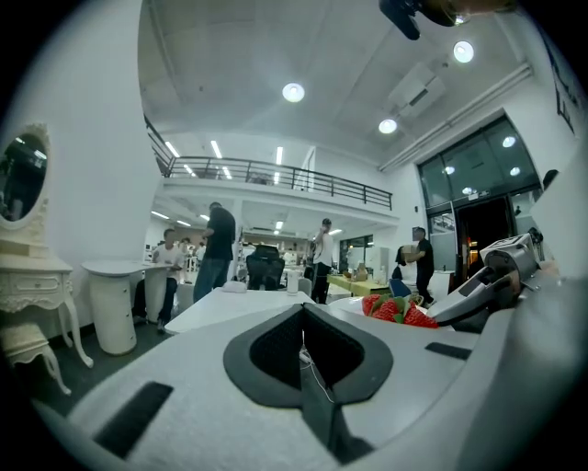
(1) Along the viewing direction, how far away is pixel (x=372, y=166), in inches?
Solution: 211.4 in or so.
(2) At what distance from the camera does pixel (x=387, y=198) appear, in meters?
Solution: Looks like 5.165 m.
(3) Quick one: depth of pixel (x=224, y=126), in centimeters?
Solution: Depth: 387.1 cm.
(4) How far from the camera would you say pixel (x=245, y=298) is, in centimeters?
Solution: Maybe 88.2 cm.
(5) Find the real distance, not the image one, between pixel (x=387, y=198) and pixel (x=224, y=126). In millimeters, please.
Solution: They're about 6927 mm apart.
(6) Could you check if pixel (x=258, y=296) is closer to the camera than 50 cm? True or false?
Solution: False.
